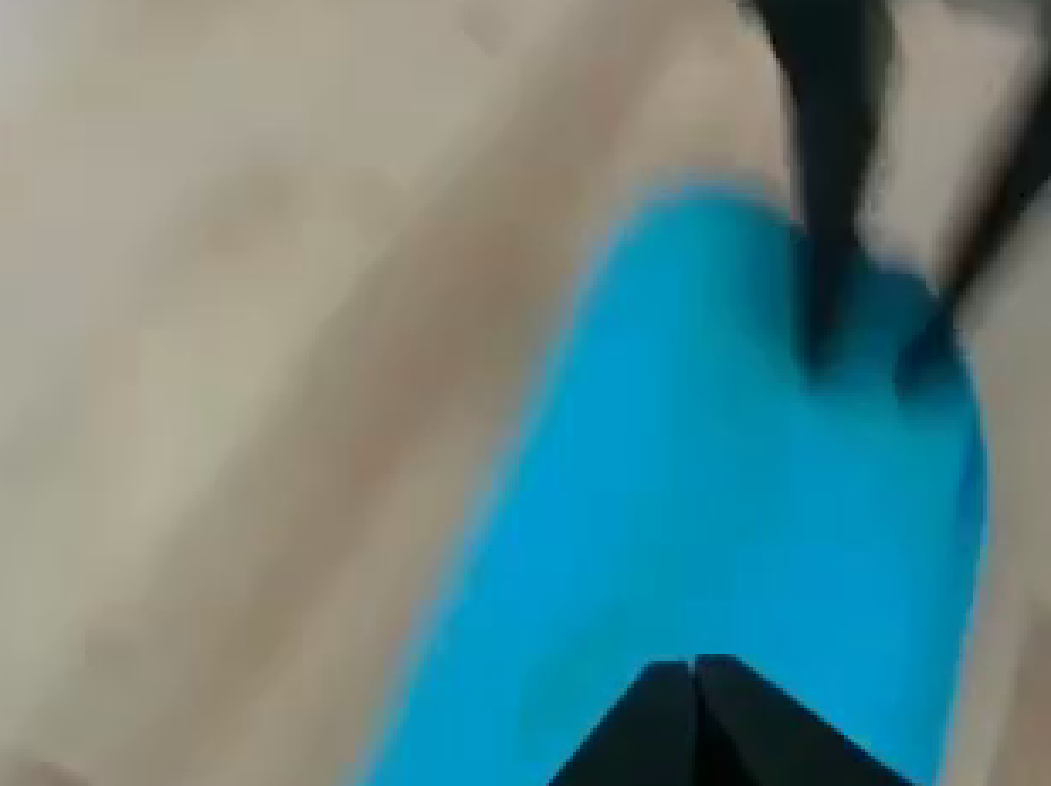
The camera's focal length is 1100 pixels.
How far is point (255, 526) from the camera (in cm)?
23.4
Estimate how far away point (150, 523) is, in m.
0.23
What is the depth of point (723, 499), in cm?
24.0
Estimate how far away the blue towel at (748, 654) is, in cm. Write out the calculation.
True size ≈ 10.5 cm
Endpoints: (478, 529), (939, 743)
Size in pixels = √((939 - 478)² + (743 - 529)²) = 508 px
Distance = focal length · true size / size in pixels = 1100 · 10.5 / 508 = 22.7 cm
